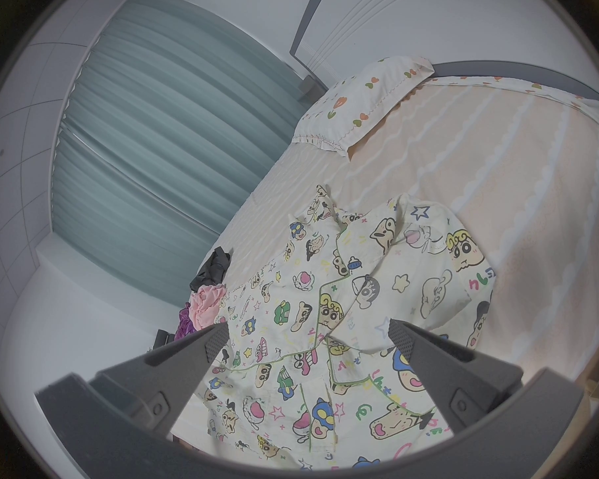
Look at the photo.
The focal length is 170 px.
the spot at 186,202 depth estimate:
58in.
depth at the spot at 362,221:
9in.
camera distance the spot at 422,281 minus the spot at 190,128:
-39in.
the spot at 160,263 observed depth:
70in.
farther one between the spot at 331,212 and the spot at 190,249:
The spot at 190,249.
